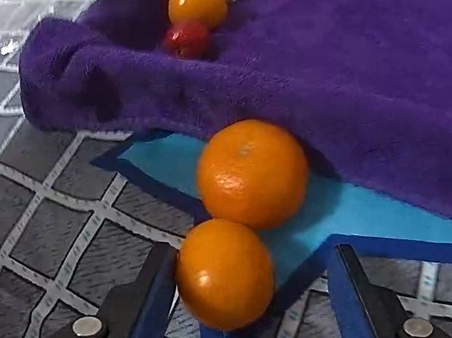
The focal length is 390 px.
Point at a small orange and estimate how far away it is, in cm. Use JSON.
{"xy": [225, 278], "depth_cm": 10.3}
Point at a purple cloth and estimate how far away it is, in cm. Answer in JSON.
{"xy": [393, 43], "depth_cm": 19.0}
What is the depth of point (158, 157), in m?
0.167
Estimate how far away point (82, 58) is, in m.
0.162
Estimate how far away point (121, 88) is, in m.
0.166
